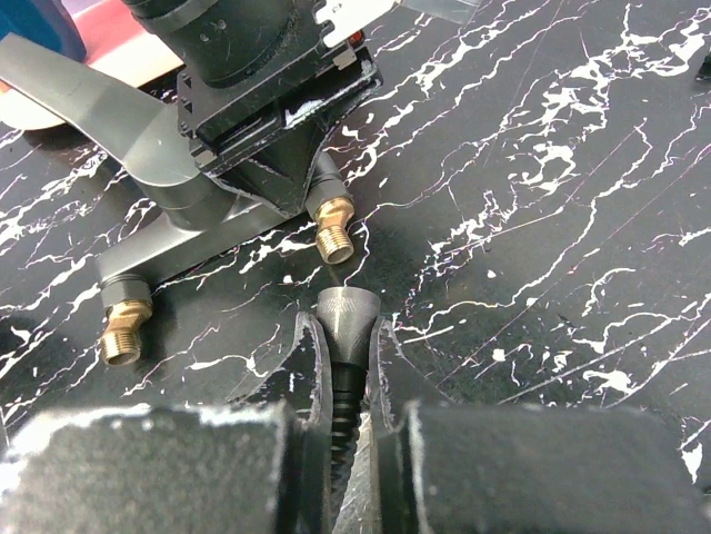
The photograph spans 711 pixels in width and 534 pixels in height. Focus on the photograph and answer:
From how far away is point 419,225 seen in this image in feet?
0.921

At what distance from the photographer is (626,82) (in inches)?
11.96

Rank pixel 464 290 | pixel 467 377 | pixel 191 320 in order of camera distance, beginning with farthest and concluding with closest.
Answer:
pixel 191 320
pixel 464 290
pixel 467 377

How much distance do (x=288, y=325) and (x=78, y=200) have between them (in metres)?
0.243

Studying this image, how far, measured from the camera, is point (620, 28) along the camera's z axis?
0.333 m

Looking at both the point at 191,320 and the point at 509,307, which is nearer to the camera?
the point at 509,307

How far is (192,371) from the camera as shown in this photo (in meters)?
0.263

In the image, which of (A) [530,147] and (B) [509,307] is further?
(A) [530,147]

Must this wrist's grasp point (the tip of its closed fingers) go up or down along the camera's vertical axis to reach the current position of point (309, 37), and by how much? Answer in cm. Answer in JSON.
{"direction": "up", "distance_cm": 11.8}

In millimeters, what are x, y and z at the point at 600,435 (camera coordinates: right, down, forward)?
(18, 12, 32)

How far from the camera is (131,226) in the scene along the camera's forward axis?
1.111ft

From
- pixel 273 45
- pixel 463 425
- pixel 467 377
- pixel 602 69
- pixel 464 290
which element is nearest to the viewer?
pixel 463 425

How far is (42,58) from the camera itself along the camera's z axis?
24.1 cm

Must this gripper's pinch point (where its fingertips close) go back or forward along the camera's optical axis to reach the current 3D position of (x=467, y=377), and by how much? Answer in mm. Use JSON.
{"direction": "forward", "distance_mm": 77}

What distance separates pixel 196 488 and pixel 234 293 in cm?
26.0

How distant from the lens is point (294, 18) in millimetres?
189

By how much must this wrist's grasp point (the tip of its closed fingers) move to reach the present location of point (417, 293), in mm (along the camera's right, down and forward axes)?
(35, -7, 108)

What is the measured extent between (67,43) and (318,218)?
337mm

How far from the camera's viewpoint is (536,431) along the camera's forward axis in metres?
0.033

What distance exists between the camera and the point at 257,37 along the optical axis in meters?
0.180

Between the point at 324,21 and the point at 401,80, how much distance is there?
0.189 metres

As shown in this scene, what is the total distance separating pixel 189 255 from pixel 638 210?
0.918ft

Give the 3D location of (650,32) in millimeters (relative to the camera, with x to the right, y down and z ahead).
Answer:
(218, -179, 323)

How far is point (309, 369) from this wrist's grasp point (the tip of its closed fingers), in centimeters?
5.1

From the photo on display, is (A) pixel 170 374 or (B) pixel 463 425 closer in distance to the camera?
(B) pixel 463 425

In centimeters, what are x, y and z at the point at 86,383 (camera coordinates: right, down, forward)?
(-17.4, 7.1, 27.4)

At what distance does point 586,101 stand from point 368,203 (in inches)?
6.67
